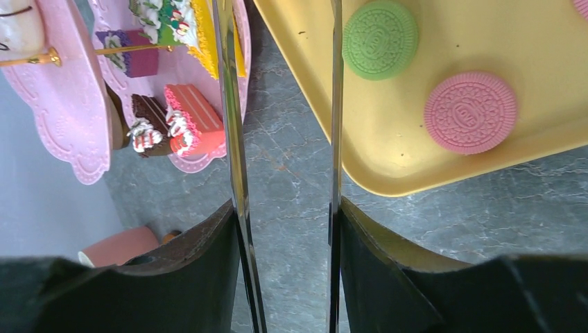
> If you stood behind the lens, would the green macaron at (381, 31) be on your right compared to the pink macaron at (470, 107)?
no
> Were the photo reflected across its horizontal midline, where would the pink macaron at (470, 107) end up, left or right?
right
